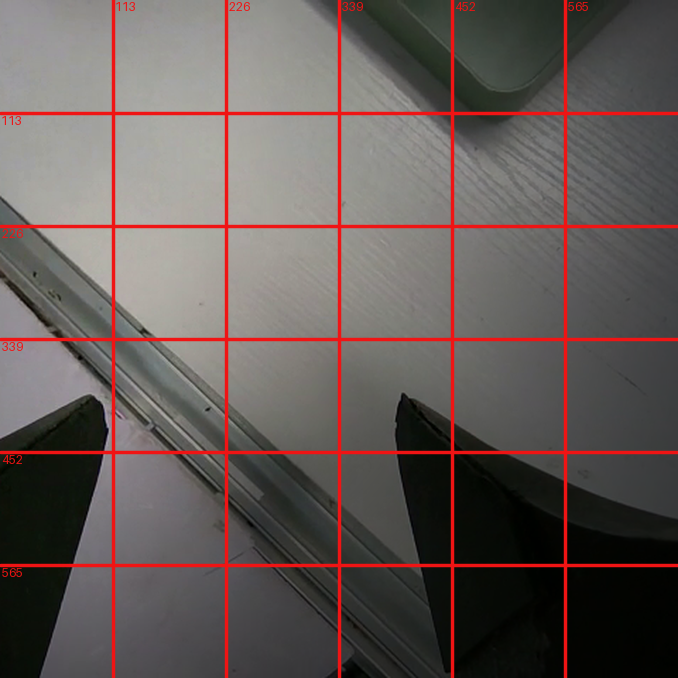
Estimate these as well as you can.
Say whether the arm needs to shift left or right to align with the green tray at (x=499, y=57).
right
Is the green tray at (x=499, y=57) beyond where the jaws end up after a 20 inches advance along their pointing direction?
no
